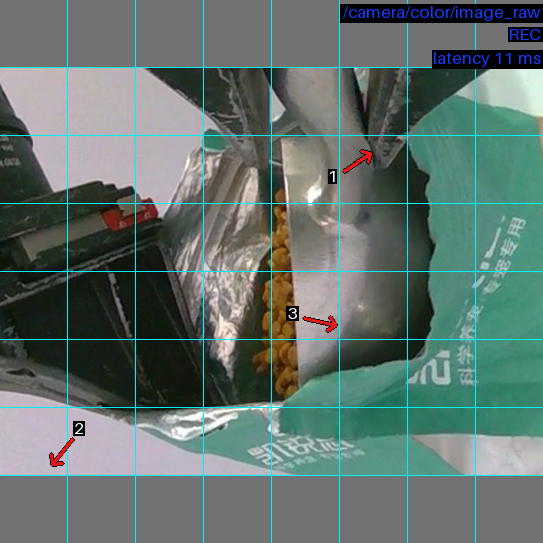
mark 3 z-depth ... 15.9 cm
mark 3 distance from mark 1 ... 4.9 cm
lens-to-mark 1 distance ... 12.9 cm
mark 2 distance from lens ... 74.3 cm
